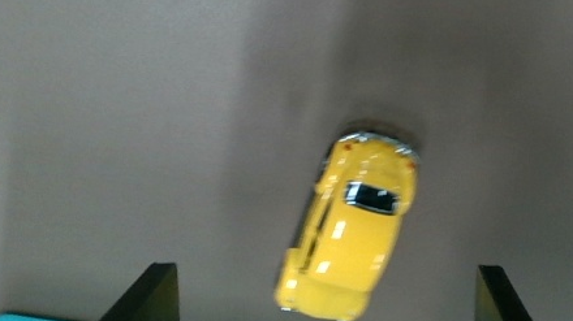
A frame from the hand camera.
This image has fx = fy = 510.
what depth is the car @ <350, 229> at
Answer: 23 centimetres.
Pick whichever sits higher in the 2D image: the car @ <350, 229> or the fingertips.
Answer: The car @ <350, 229>.
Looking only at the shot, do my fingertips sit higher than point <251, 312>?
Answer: Yes.
